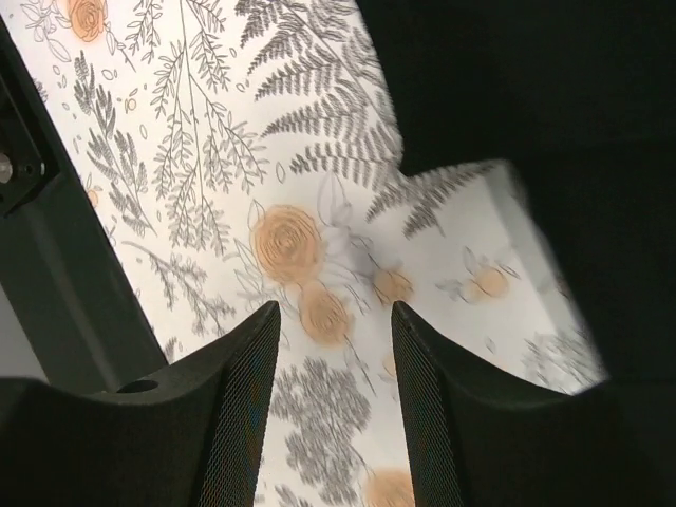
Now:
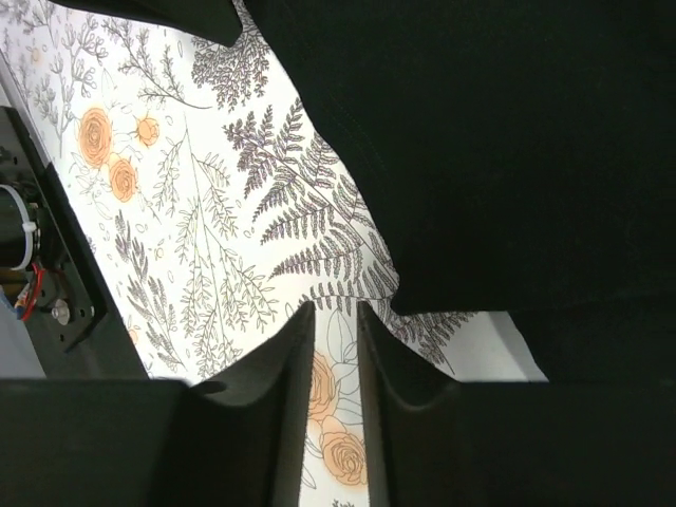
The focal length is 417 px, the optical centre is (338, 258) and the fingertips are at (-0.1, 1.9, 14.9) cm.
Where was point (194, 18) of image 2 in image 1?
out of view
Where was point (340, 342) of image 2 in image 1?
[331, 204]
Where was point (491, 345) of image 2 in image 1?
[482, 211]
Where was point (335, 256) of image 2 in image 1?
[337, 115]
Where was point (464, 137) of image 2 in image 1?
out of view
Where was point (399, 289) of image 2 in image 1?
[400, 152]
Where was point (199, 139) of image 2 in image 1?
out of view
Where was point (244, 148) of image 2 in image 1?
out of view
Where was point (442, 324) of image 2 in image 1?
[438, 188]
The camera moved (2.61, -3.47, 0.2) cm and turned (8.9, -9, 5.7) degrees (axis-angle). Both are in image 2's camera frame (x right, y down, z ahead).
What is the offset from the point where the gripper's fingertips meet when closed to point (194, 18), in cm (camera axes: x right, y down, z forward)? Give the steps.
Match in image 1: out of view, so can't triangulate
Estimated depth ~ 16.7 cm
Right of the camera = (x - centre x) * depth / focal length = (194 - 338) * 16.7 / 417 = -5.8 cm
Down from the camera = (y - centre y) * depth / focal length = (18 - 258) * 16.7 / 417 = -9.6 cm
Offset = (right, down, depth) - fingertips = (-5.8, -9.6, 16.7) - (-0.1, 1.9, 14.9) = (-5.7, -11.5, 1.8) cm
Between the fingers? no
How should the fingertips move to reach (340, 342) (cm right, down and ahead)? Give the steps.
Match in image 1: (331, 204)
Lens distortion: small
Without the rotation = (331, 204) rotated by (-8.9, 9, -5.7) degrees = (395, 267)
Shift in y = 267 - 342 = -75 px
Pixels from centre = 267 - 258 = 9 px
Depth = (focal length * move down - pixels from centre * move ahead) / shift = (417 * (-3.47) - 9 * 0.2) / (-75) = (-1446.99 - 1.8) / (-75) = -1448.79 / (-75) = 19.3 cm
Right of the camera = (x - centre x) * depth / focal length = (340 - 338) * 19.3 / 417 = 0.1 cm
Down from the camera = (y - centre y) * depth / focal length = (342 - 258) * 19.3 / 417 = 3.9 cm
Offset = (right, down, depth) - fingertips = (0.1, 3.9, 19.3) - (-0.1, 1.9, 14.9) = (0.2, 2.0, 4.4) cm
Between the fingers? no
